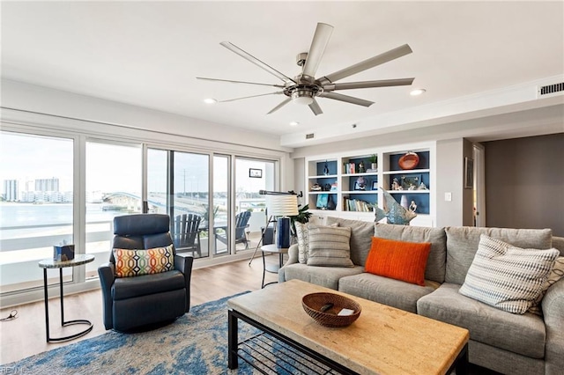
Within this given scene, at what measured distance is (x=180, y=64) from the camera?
8.91 ft

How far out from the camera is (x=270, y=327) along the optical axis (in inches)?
67.1

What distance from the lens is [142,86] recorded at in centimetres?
327

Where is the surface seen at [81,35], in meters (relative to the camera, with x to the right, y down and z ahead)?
(-1.56, -1.18, 2.22)

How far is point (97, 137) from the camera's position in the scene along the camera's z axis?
3781mm

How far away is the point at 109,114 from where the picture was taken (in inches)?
149

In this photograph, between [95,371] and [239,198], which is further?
[239,198]

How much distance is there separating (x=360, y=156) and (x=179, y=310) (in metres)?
4.20

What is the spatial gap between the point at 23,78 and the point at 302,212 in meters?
3.74

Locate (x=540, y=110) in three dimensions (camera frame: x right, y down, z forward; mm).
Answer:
(3053, -910, 3367)

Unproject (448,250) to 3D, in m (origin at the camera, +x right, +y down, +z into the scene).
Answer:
(1.49, 0.56, 2.54)

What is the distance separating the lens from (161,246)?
3068mm

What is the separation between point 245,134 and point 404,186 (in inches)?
119

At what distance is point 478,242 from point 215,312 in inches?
98.9

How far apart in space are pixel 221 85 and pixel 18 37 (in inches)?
67.0

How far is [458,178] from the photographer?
160 inches

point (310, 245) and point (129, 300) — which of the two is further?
point (310, 245)

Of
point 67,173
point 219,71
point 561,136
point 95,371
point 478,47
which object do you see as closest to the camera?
point 95,371

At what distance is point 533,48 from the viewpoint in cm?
240

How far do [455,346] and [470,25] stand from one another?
2145 millimetres

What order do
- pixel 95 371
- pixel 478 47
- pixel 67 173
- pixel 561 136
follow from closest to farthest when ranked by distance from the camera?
pixel 95 371 < pixel 478 47 < pixel 67 173 < pixel 561 136

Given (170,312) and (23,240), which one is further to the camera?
(23,240)

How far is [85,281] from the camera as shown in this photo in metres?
3.66
